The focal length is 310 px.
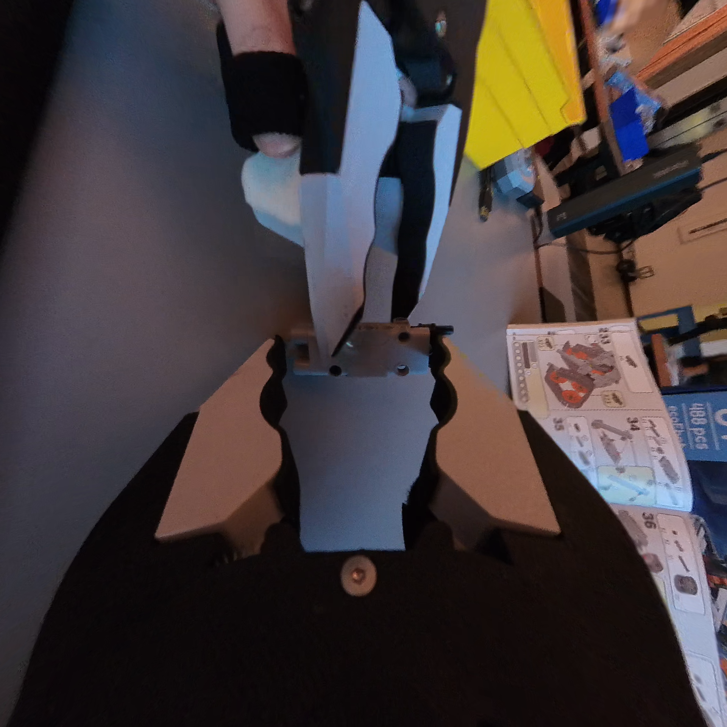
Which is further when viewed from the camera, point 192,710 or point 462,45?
point 462,45

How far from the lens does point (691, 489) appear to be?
10.20 inches

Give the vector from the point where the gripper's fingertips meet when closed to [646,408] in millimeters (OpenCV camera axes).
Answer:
(262, 54, 127)

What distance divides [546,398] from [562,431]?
34 mm

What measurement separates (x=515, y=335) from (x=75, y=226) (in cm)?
36.7

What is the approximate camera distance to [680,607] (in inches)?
9.51

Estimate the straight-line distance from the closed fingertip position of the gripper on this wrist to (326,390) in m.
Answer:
0.042

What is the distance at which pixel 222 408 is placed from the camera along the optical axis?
91mm

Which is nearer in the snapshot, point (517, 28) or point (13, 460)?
point (13, 460)

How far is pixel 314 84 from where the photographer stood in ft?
0.266

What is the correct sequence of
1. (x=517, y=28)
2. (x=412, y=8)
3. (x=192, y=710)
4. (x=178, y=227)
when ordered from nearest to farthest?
(x=192, y=710) < (x=412, y=8) < (x=178, y=227) < (x=517, y=28)

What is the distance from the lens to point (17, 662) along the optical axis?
3.51 inches

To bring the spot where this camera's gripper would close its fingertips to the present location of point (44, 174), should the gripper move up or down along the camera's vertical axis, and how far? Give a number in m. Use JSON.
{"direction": "up", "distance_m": 0.054}

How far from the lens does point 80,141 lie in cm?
11.7

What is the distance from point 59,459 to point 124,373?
0.109 feet

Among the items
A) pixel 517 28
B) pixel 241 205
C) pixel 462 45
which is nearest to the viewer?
pixel 462 45

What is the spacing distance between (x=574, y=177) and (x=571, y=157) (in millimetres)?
3384

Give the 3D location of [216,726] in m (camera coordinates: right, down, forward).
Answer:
(-0.018, 0.044, 0.037)

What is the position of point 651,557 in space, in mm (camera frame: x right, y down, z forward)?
(241, 162, 255)

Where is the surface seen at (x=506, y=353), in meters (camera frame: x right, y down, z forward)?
(0.162, -0.011, 0.344)

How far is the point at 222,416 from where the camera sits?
0.289 feet

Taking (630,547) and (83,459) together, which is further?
(83,459)

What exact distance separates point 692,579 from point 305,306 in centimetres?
36.5

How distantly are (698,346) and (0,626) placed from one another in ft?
8.758

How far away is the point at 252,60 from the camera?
0.303ft

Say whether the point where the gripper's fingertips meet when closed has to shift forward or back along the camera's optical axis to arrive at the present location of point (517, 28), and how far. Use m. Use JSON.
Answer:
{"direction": "forward", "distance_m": 0.074}

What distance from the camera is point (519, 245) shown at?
424 mm
